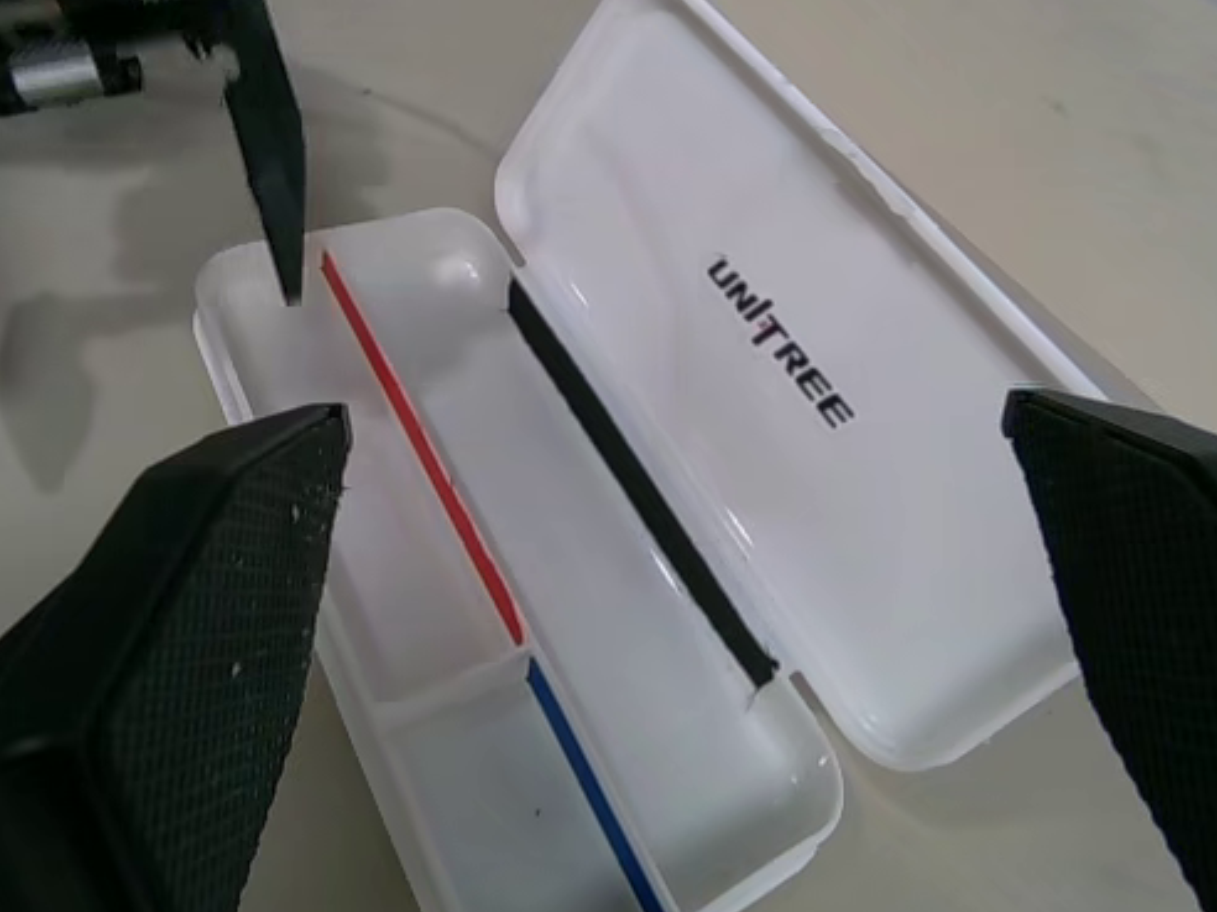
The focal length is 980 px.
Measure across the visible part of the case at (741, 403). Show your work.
Actual span ≈ 16.0 cm
Opposite edges: (334, 683), (962, 252)
Apparent span = sqrt((962 - 334)^2 + (683 - 252)^2) = 762 px
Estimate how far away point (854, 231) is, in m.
0.226
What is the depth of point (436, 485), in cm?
25.0
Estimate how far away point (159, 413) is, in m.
0.248
